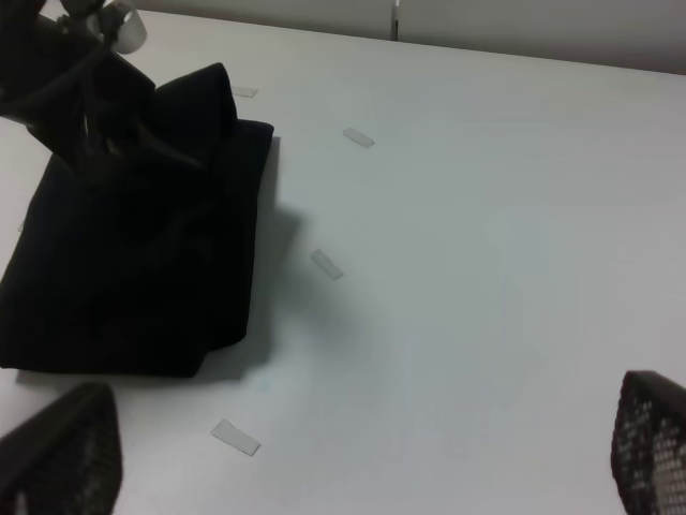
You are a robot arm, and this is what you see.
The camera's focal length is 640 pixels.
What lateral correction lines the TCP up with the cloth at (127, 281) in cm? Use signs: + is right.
-13.9

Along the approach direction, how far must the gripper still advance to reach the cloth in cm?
27.6

